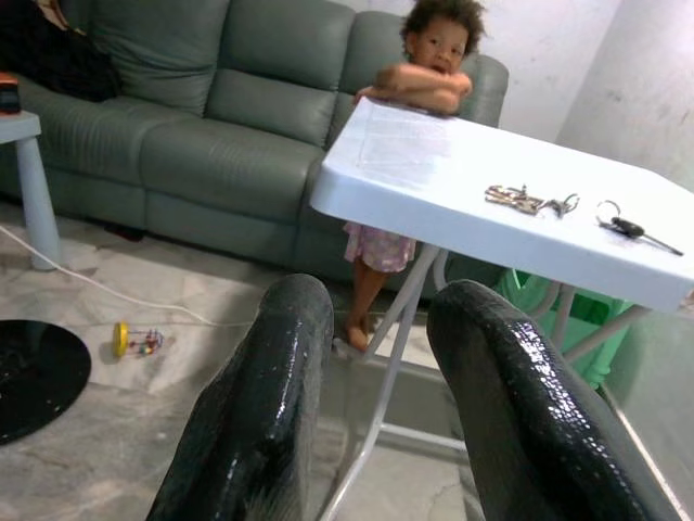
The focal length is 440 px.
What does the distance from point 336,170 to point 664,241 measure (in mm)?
395

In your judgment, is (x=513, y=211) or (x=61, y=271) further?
(x=61, y=271)

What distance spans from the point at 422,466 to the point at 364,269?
0.562 m

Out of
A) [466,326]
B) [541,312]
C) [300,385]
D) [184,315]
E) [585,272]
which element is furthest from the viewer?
[184,315]

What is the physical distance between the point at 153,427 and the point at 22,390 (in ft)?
0.917

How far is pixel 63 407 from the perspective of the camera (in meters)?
0.904

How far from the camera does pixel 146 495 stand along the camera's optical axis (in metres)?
0.819

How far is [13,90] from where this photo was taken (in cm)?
105.6

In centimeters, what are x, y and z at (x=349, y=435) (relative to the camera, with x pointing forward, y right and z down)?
(103.7, -1.5, 42.8)

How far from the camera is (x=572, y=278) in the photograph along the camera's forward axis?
0.426 meters

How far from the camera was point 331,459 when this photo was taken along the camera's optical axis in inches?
38.25

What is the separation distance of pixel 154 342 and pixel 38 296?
0.366 meters

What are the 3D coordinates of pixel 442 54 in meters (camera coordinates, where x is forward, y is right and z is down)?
(1.026, 0.203, -0.469)

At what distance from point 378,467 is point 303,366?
1.029 m

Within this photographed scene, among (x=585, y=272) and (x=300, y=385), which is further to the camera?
(x=585, y=272)

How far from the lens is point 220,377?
0.068 meters

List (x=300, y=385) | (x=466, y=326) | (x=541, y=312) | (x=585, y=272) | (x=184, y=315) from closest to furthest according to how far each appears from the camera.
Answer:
(x=300, y=385), (x=466, y=326), (x=585, y=272), (x=541, y=312), (x=184, y=315)

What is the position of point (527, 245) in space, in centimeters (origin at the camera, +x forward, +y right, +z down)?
(41.9, 16.4, -0.9)

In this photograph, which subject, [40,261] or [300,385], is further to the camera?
[40,261]

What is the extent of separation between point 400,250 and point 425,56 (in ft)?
1.585

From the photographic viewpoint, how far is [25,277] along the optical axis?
122.5 cm

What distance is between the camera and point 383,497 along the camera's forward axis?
0.922m

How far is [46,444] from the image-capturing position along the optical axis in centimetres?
85.1
